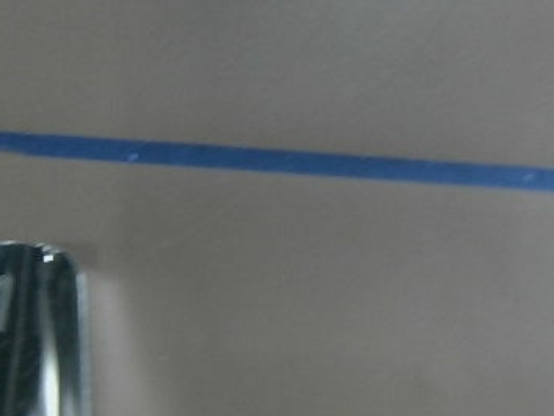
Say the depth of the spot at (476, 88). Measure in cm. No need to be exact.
32 cm, roughly.
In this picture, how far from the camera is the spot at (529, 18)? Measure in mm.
Approximately 319 mm.
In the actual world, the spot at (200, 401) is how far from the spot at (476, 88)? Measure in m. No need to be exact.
Approximately 0.18 m.
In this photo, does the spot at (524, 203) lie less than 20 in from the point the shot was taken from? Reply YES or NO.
YES
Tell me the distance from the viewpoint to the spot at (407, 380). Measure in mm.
Around 300 mm.
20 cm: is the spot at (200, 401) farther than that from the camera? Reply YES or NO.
YES
